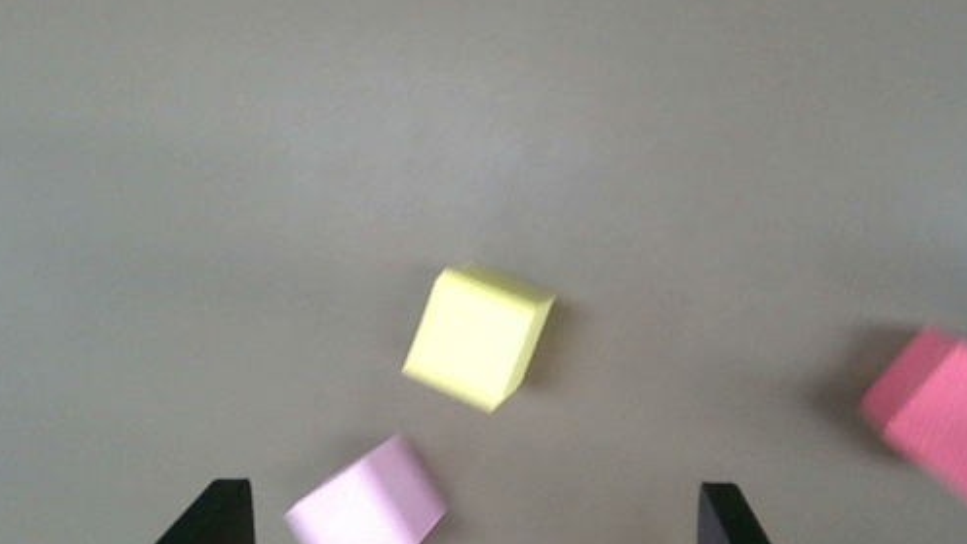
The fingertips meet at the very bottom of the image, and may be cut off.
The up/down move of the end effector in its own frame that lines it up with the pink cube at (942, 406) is 42 mm down.
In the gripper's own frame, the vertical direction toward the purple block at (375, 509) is down.
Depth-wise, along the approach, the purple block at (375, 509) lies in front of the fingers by 286 mm.
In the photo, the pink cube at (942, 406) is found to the right of the gripper.
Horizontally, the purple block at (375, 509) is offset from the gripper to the left.
